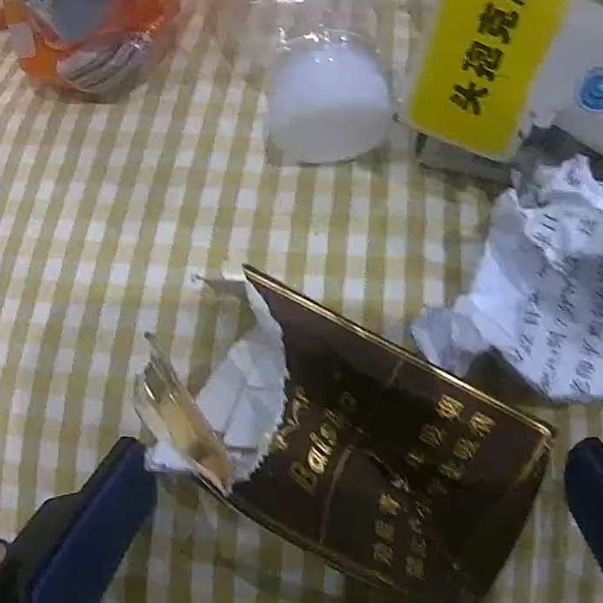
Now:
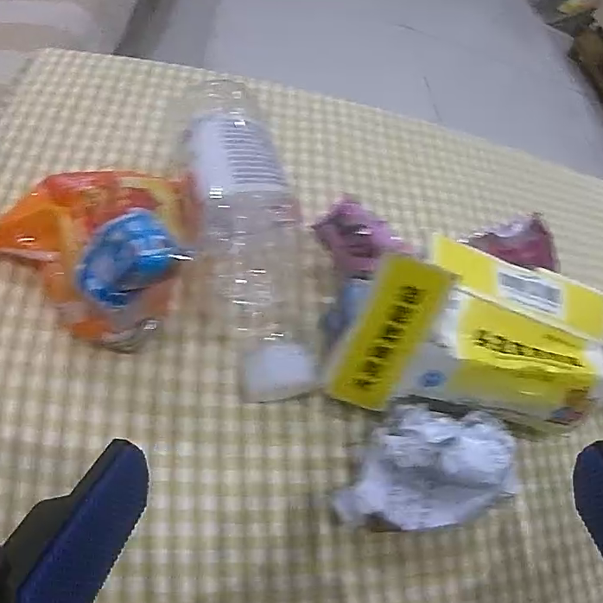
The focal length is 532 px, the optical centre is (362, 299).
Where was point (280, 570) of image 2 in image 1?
hidden
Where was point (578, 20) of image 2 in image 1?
out of view
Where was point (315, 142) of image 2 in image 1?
out of view
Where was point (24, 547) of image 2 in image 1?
on the gripper
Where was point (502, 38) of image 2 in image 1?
out of view
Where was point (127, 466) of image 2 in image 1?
on the gripper
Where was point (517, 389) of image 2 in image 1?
out of view
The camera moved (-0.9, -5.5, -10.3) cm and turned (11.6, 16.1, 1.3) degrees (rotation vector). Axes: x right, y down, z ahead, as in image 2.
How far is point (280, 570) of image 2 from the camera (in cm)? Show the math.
Match in image 1: hidden, so can't triangulate
Depth by eye ≈ 20.0 cm
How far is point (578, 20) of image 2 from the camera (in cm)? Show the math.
Match in image 1: out of view, so can't triangulate
Depth by eye ≈ 199.8 cm
